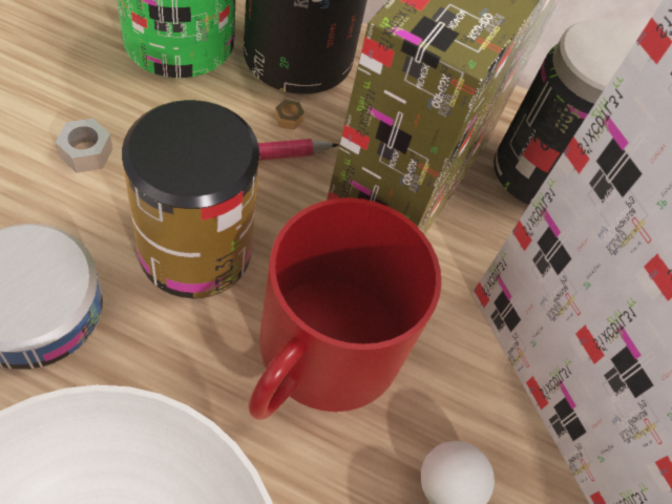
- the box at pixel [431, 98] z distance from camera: 0.35 meters
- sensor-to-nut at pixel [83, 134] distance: 0.51 meters
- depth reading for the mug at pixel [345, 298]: 0.48 meters
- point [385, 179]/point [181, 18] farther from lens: point [181, 18]
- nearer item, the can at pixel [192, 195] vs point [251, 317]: the can at pixel [192, 195]
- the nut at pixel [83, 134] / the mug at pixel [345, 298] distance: 0.22 meters
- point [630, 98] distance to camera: 0.32 meters
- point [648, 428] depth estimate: 0.37 meters
